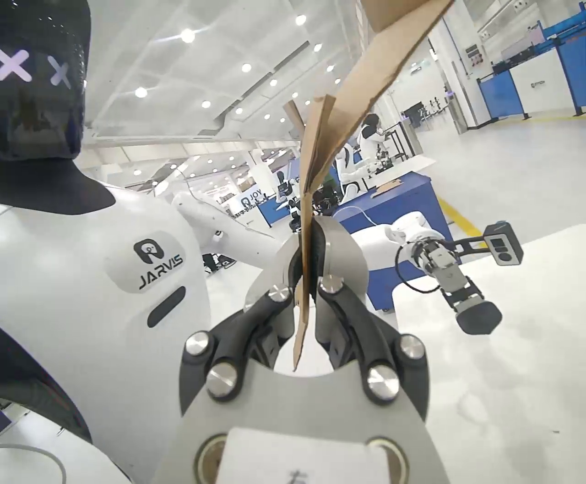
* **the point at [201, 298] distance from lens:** 0.355 m
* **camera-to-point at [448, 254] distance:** 0.350 m
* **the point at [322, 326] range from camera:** 0.092 m
